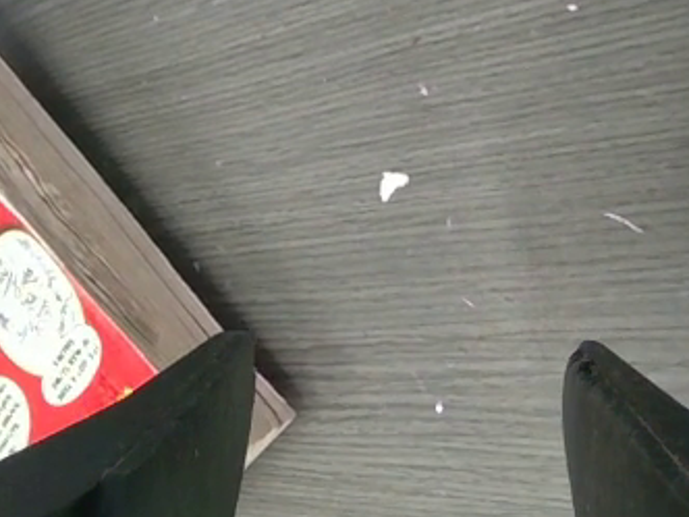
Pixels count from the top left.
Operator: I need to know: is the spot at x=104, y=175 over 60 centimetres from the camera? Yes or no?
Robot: No.
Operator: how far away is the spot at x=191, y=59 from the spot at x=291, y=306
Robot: Roughly 8.1 centimetres.
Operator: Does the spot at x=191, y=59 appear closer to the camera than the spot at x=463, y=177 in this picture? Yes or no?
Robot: No.
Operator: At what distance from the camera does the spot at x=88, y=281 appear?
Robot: Roughly 26.2 centimetres.
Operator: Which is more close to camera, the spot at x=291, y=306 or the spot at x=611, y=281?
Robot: The spot at x=611, y=281.
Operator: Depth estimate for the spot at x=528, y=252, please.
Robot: Roughly 22.2 centimetres.
